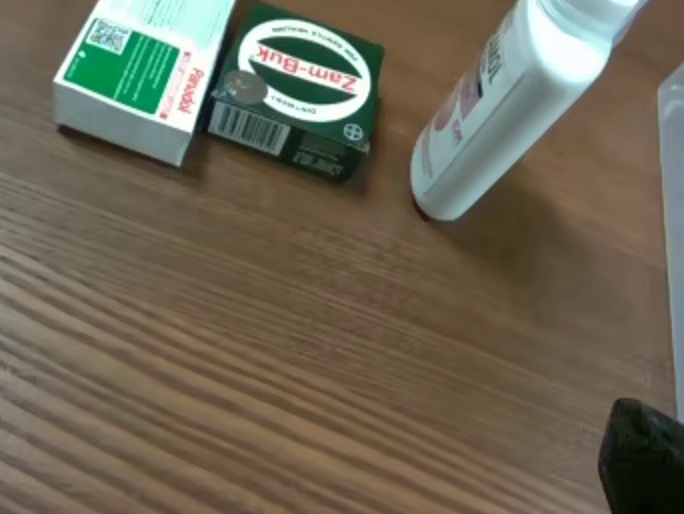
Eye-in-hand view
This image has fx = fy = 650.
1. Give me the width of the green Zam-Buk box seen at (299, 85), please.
About 6.3 cm
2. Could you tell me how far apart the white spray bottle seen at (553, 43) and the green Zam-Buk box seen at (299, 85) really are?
About 9.8 cm
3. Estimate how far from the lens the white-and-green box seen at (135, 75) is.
About 23.6 cm
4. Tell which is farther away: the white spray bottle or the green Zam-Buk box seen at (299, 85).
The green Zam-Buk box
